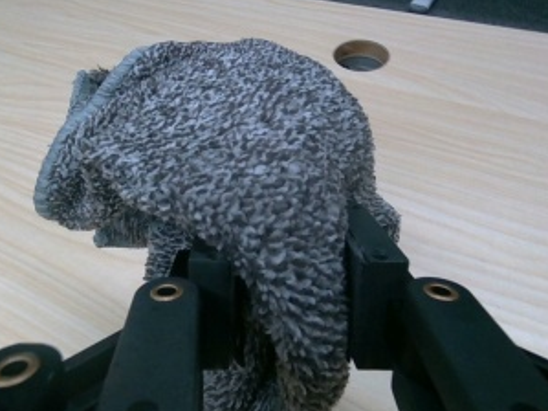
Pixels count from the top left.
pixel (493, 144) distance from lens (inches) ... 11.8
depth reading for pixel (294, 138) (inches) ... 3.4
the cloth seen at (226, 156) depth estimate (inches) ... 3.2
distant one of pixel (140, 281), pixel (303, 329) ... pixel (140, 281)
nearer item, pixel (88, 59) vs pixel (424, 270) ... pixel (424, 270)
depth of pixel (294, 309) (inches) ... 2.9
